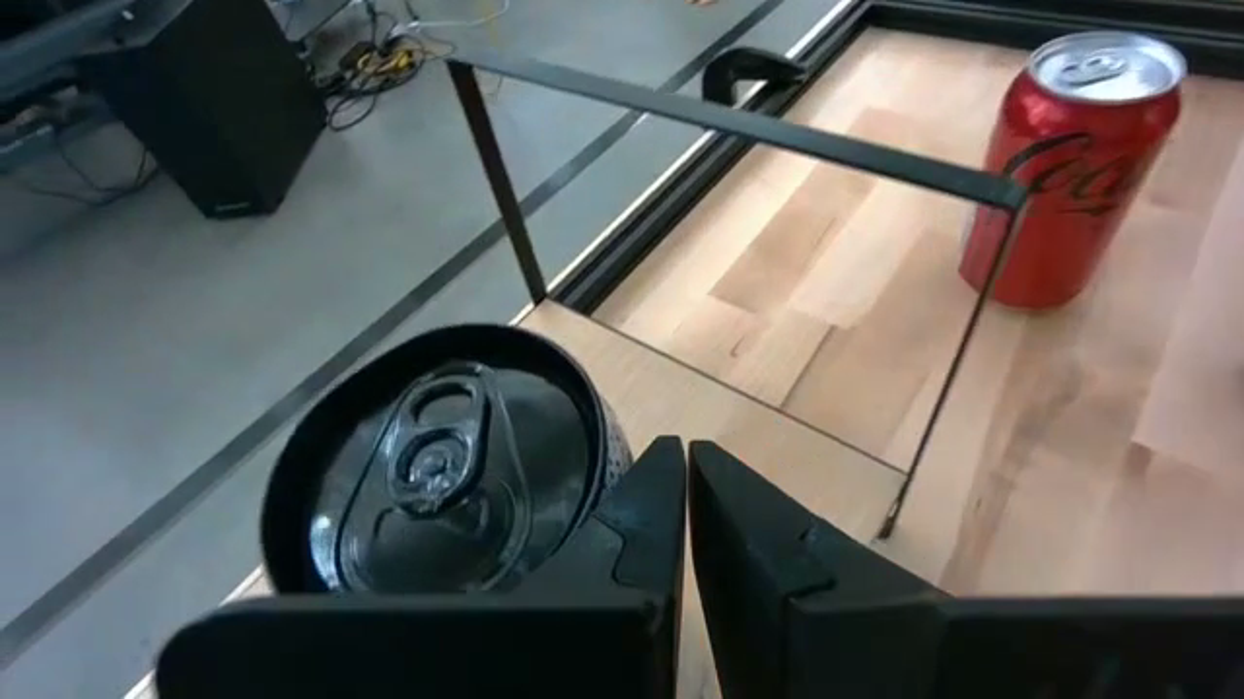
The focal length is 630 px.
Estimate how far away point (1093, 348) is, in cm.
31.5
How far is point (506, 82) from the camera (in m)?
2.343
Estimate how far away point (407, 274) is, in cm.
175.0
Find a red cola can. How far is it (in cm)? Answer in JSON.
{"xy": [1091, 103], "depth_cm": 25.0}
